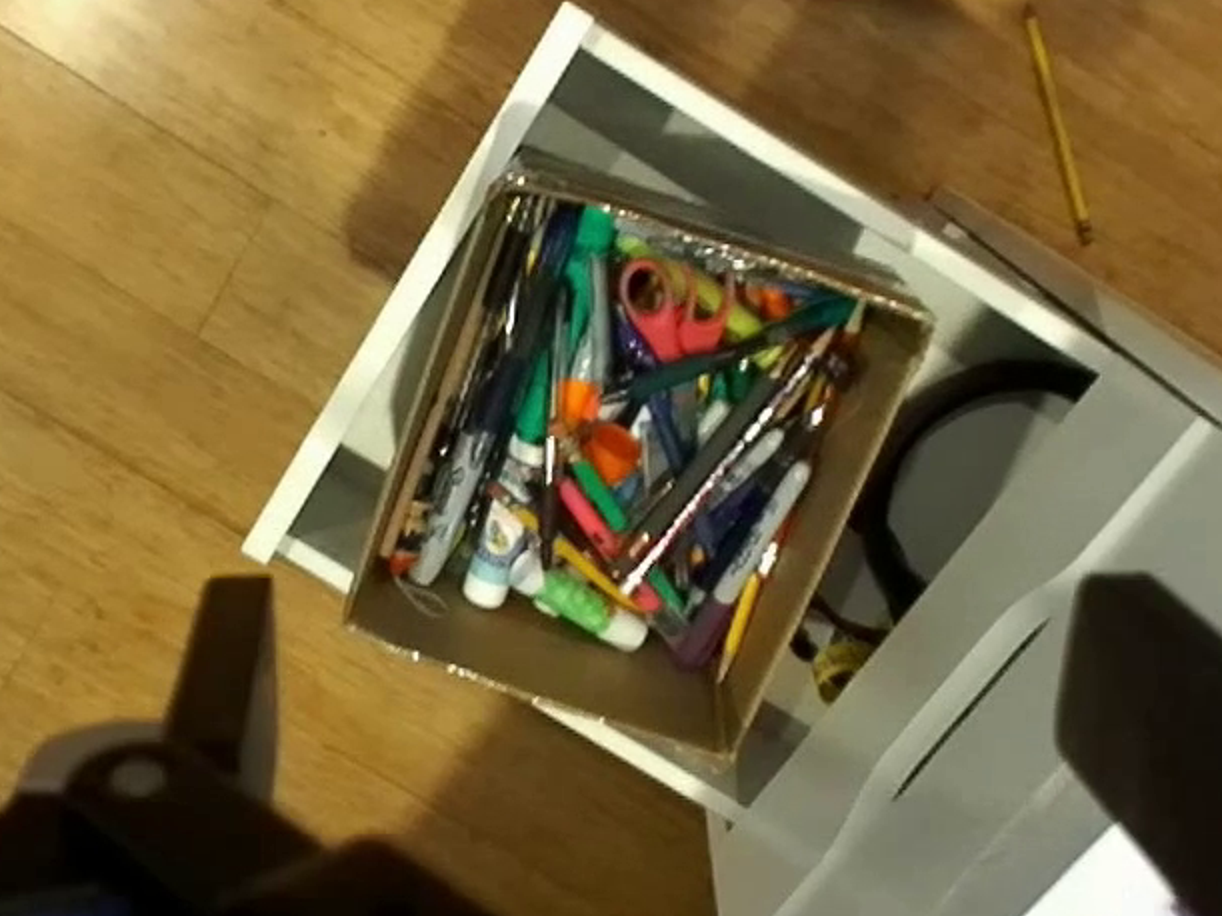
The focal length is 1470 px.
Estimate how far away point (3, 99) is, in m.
1.245
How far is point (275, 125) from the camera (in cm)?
122.3
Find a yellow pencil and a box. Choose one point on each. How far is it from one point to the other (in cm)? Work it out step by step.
Yellow pencil: at (1039, 53), depth ~ 111.8 cm
Box: at (523, 653), depth ~ 74.4 cm
Offset in the image plane ~ 59.2 cm
Depth offset = 111.8 - 74.4 = 37.4 cm
Straight-line distance = sqrt(offset in the image plane**2 + depth offset**2) = sqrt(59.2**2 + 37.4**2) = 70.0 cm
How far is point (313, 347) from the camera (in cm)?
128.1
